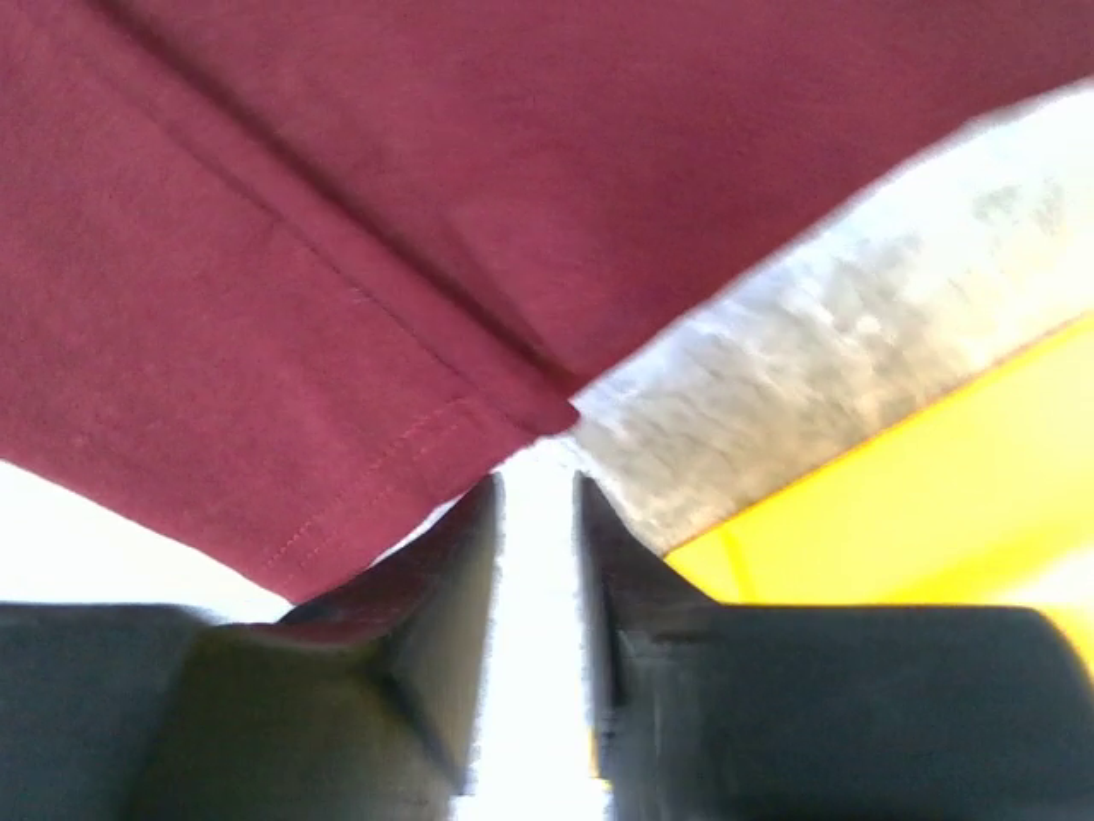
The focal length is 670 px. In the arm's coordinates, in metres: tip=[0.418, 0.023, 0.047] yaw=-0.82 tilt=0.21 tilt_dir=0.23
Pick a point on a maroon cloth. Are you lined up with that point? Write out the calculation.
Maroon cloth: at (329, 243)
Spot straight below the gripper: (529, 410)
Offset right in the image ≈ -0.040 m
Offset up in the image ≈ 0.047 m
Image right, in the arm's axes = (cos(yaw), sin(yaw)) = (cos(-0.82), sin(-0.82)) = (0.682, -0.731)
Image up, in the arm's axes = (-sin(yaw), cos(yaw)) = (0.731, 0.682)
Move = offset right × image right + offset up × image up = -0.040 × (0.682, -0.731) + 0.047 × (0.731, 0.682) = (0.007, 0.061) m
New position = tip + move = (0.418, 0.023) + (0.007, 0.061) = (0.425, 0.084) m
Length of the move = √(0.007² + 0.061²) = 0.061 m
Lined up (within 0.02 m)? 0.061 ≥ 0.02, so no
